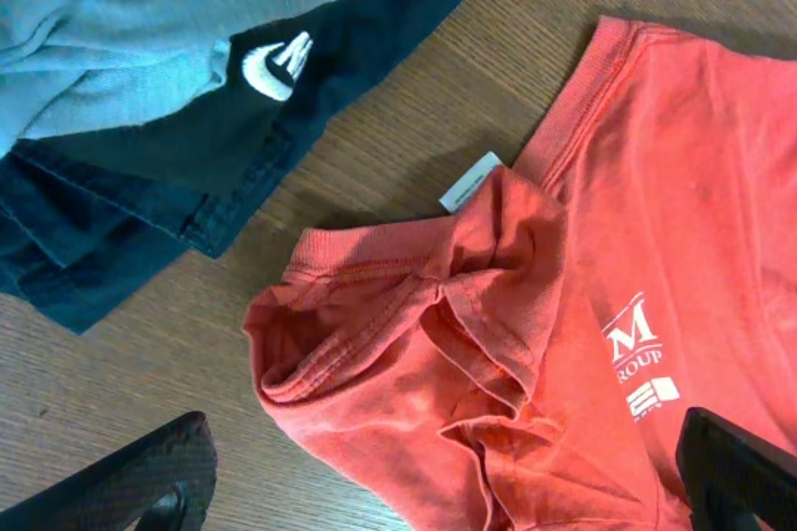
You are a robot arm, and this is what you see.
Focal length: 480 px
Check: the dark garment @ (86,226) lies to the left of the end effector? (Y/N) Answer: Y
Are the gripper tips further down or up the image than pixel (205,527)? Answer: up
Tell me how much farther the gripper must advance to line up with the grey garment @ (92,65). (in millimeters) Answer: 52 mm
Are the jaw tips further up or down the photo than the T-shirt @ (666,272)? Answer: down
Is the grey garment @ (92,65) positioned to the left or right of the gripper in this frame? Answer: left
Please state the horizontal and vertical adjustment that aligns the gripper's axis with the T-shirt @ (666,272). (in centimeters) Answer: right: 12 cm, then down: 4 cm
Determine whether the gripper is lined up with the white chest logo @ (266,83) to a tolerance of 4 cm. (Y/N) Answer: N
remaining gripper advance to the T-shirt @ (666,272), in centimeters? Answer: 16 cm
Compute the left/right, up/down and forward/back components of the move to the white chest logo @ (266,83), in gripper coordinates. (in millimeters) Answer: left: 55 mm, then up: 58 mm, then forward: 85 mm
